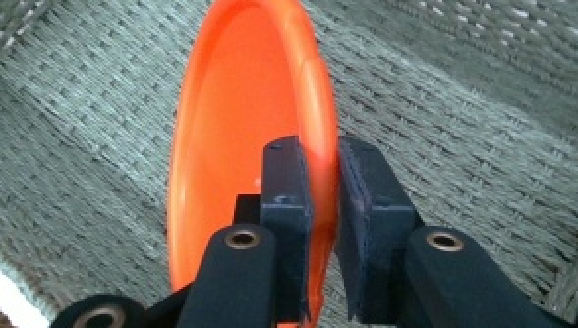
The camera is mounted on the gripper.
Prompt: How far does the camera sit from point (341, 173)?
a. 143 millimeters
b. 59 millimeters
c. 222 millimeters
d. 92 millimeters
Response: d

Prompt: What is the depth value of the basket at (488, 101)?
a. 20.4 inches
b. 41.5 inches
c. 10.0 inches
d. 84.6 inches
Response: c

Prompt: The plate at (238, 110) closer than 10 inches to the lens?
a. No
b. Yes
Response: b

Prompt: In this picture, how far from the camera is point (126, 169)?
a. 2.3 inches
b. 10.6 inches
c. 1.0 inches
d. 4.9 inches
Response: b

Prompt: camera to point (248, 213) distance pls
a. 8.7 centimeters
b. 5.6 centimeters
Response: a

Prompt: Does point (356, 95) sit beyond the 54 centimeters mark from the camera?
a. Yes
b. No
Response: b

